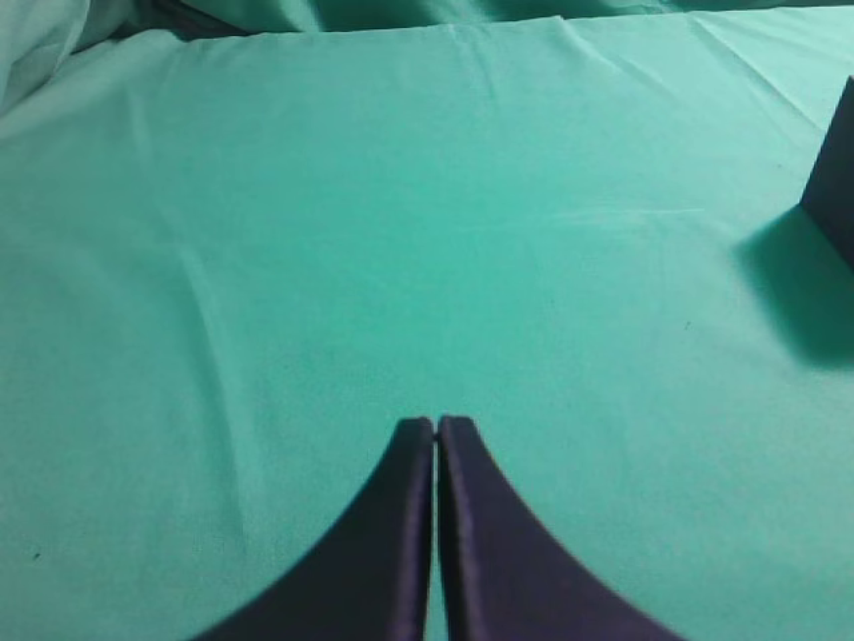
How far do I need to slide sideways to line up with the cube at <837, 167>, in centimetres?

Right by 21.7 centimetres

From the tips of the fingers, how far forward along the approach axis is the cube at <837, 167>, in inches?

10.2 inches

